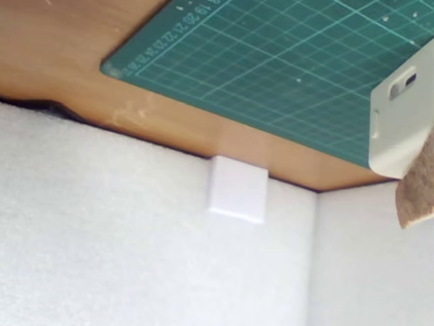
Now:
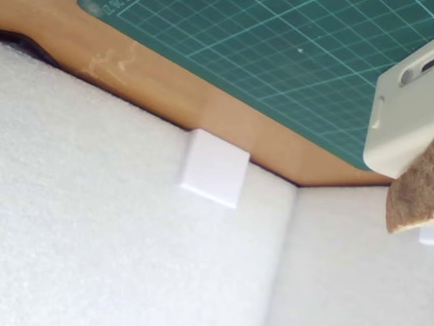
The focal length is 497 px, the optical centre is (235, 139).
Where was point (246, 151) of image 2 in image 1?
[264, 168]
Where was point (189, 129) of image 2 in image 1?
[209, 157]
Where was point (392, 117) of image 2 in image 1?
[388, 126]
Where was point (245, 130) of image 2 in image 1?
[260, 150]
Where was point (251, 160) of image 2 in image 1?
[270, 175]
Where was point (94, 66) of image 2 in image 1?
[117, 117]
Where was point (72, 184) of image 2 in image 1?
[114, 225]
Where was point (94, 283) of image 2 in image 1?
[147, 311]
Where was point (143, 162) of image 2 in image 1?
[172, 195]
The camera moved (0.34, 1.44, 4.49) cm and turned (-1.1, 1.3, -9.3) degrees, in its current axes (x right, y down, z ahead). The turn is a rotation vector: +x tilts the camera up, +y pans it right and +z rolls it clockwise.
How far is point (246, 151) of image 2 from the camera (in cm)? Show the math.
Same point in image 1: (264, 168)
Lens distortion: small
Without the rotation = (264, 168) rotated by (1.1, -1.3, 9.3) degrees = (248, 162)
Disparity in y = 162 − 151 = 11 px
Pixels from centre = 162 − 139 = 23 px
Depth = (focal length × move down − pixels from centre × move ahead) / disparity = (497 × 1.44 − 23 × 4.49) / 11 = (715.68 − 103.27) / 11 = 612.41 / 11 = 55.7 cm
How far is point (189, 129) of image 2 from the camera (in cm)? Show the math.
Same point in image 1: (209, 157)
Lens distortion: small
Without the rotation = (209, 157) rotated by (1.1, -1.3, 9.3) degrees = (196, 142)
Disparity in y = 142 − 129 = 13 px
Pixels from centre = 142 − 139 = 3 px
Depth = (focal length × move down − pixels from centre × move ahead) / disparity = (497 × 1.44 − 3 × 4.49) / 13 = (715.68 − 13.47) / 13 = 702.21 / 13 = 54.0 cm
